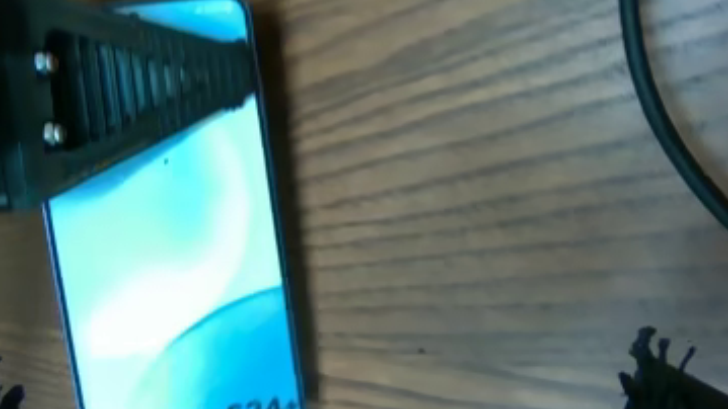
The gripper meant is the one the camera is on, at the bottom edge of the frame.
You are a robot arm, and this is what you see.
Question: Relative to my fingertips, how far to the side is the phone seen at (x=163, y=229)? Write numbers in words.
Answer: Left by five centimetres

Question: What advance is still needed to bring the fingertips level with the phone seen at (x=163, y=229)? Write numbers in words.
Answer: Twelve centimetres

